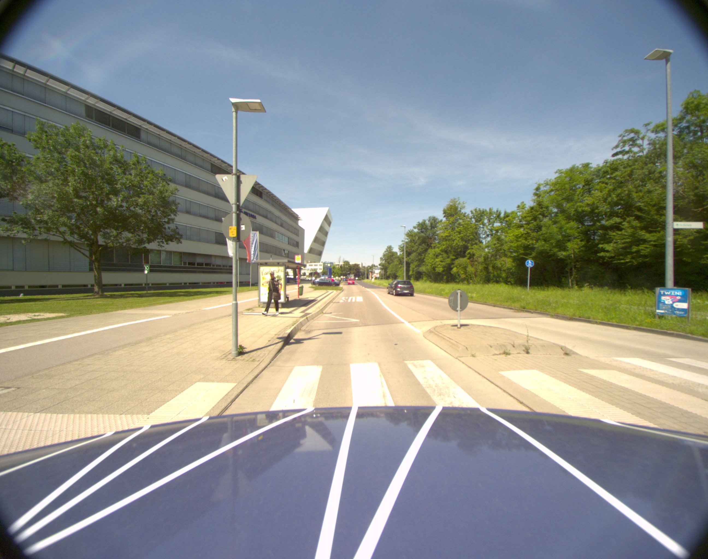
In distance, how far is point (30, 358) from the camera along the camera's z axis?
4.92m

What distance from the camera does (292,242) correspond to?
203ft

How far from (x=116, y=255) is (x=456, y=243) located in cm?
4438

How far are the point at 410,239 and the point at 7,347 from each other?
75.5 meters

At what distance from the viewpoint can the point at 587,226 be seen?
21585 mm

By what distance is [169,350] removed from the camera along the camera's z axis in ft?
18.4

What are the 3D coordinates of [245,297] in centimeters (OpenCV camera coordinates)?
(-827, 117, 1864)

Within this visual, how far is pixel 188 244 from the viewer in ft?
102

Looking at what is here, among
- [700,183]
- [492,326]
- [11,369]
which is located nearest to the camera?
[11,369]

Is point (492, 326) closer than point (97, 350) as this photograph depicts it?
No

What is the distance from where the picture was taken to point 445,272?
46276 mm

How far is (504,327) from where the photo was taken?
27.8 ft

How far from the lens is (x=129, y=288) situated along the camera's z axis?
85.6 ft

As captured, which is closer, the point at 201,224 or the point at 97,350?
the point at 97,350

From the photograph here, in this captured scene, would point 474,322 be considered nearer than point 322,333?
No

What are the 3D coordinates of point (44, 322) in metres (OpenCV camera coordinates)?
(-10.65, 1.37, 8.52)

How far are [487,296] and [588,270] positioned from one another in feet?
35.6

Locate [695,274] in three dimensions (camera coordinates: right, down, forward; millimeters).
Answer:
(21845, -516, 15970)

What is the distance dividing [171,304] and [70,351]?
373 inches

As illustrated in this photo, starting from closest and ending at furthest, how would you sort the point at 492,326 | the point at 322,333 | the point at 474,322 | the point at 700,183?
the point at 322,333 → the point at 492,326 → the point at 474,322 → the point at 700,183

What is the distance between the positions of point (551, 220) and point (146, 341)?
29.4 meters

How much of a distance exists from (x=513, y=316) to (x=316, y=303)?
1072 cm

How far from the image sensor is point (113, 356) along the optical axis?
16.8 feet
